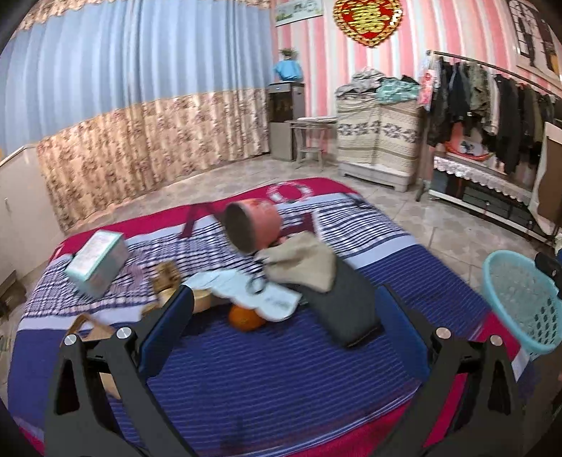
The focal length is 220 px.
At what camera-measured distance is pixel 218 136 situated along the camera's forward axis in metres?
2.416

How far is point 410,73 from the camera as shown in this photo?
1.511 meters

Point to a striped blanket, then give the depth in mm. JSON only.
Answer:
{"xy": [269, 359], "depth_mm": 185}

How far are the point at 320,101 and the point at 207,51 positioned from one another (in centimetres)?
150.3

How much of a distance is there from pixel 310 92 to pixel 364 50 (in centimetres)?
91.8

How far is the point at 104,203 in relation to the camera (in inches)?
65.83

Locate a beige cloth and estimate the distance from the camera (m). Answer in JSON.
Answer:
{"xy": [305, 264], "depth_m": 0.256}

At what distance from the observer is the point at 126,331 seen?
6.2 centimetres

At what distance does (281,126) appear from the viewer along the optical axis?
256.0 centimetres

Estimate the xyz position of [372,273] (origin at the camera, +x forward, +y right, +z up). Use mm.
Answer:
(272, 121, -59)

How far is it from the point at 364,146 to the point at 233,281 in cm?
193.9

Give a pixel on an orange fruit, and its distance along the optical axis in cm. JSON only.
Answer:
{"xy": [246, 318], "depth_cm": 21.0}

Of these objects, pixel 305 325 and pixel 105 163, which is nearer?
pixel 305 325

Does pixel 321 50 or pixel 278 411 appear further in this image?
pixel 321 50

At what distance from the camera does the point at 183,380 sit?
0.525 ft

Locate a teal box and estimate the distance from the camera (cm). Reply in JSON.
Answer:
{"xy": [98, 262], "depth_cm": 23.5}

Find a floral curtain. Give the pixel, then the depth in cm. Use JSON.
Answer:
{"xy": [140, 140], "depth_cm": 175.4}

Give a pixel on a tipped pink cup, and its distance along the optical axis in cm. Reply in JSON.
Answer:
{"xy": [253, 226], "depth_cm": 28.9}

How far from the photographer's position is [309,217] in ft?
1.289

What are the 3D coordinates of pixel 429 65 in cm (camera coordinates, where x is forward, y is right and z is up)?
(110.8, 120.6, 131.4)

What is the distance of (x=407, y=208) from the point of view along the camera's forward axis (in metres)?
1.517

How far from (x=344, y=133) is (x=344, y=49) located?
1.139 meters

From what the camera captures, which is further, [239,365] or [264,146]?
[264,146]
